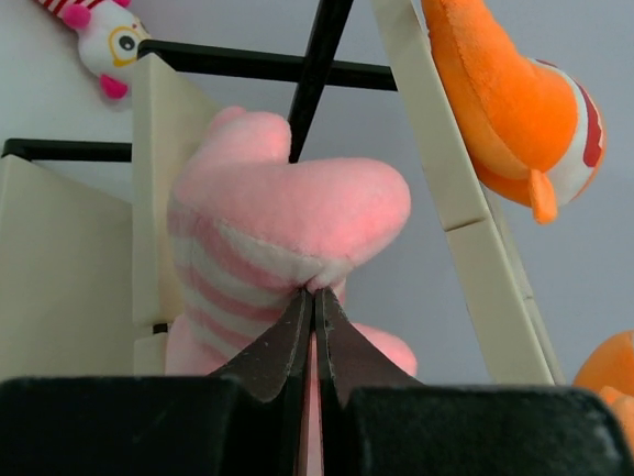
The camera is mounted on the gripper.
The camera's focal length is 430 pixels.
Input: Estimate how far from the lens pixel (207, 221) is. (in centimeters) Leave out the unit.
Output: 13.7
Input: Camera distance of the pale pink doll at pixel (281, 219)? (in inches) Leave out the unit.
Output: 5.2
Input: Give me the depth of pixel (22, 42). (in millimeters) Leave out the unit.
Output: 528
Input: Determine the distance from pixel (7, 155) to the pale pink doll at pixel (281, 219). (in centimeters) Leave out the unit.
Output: 44.8
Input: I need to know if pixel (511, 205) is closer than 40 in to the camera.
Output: yes
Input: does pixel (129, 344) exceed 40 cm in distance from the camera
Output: yes
